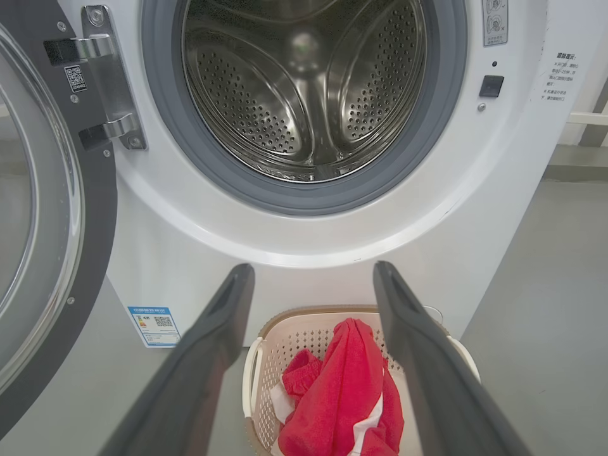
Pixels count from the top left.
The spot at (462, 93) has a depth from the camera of 32.7 centimeters.
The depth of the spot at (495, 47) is 29.8 centimeters.
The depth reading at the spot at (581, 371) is 53.5 centimeters.
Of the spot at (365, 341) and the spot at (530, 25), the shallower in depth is the spot at (530, 25).
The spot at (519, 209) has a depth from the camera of 39.3 centimeters.
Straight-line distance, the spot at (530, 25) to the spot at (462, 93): 8.3 centimeters.
